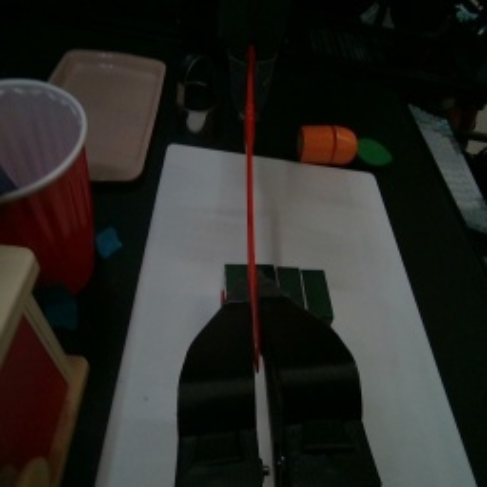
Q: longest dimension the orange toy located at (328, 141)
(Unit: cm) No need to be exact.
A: It comes to about 8 cm.
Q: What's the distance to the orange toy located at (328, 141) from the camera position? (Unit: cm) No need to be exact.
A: The camera is 37 cm from the orange toy located at (328, 141).
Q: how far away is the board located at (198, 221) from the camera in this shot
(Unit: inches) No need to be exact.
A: The depth is 12 in.
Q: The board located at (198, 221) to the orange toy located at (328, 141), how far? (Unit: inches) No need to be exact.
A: Close to 7 in.
